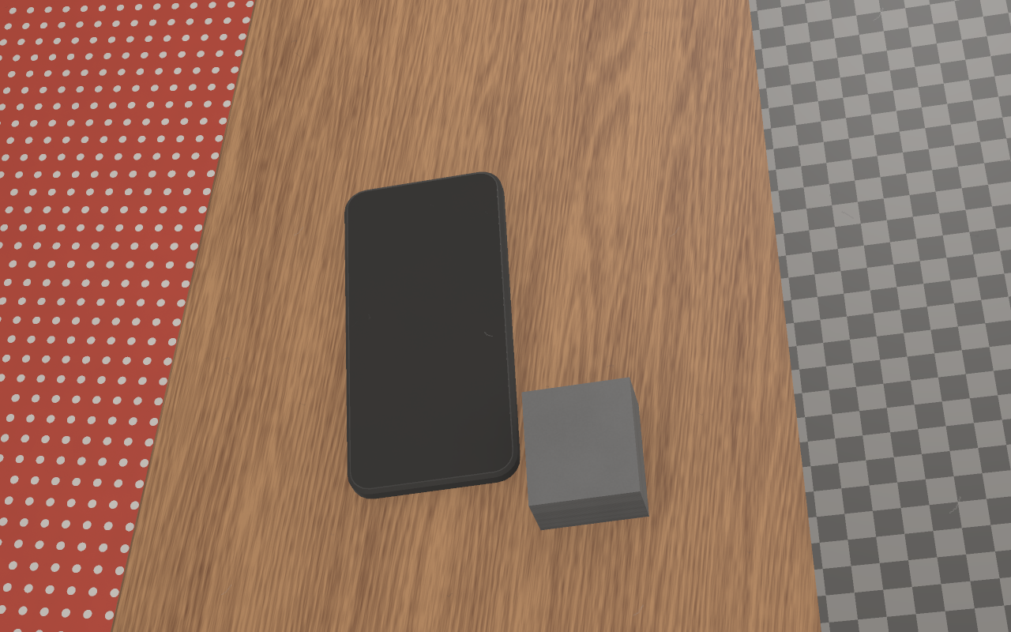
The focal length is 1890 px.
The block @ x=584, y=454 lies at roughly 29in from the camera.
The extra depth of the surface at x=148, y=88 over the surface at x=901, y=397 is 38in.
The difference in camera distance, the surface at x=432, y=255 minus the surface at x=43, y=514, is -28in.
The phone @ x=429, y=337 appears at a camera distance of 31in.
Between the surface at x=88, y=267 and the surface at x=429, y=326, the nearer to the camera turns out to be the surface at x=429, y=326.
